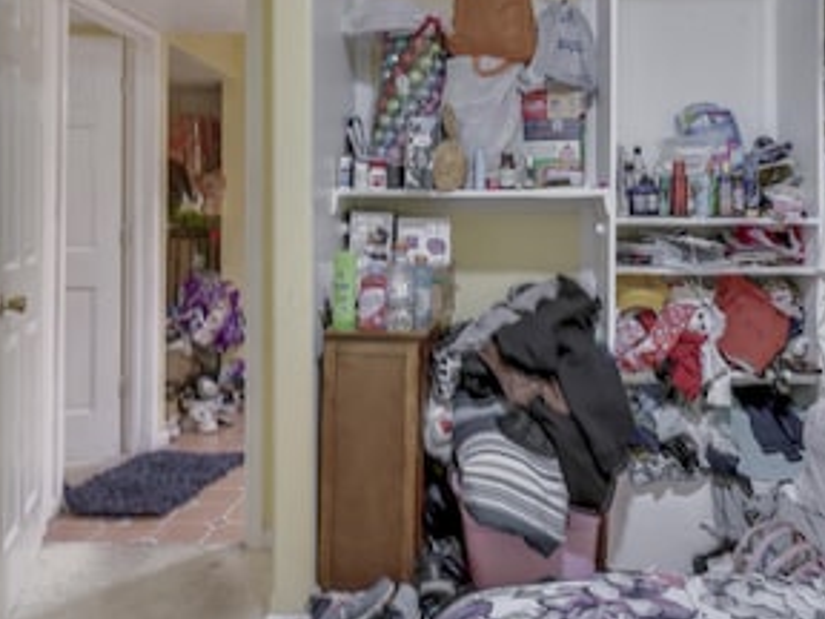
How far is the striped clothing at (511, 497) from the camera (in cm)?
222.3
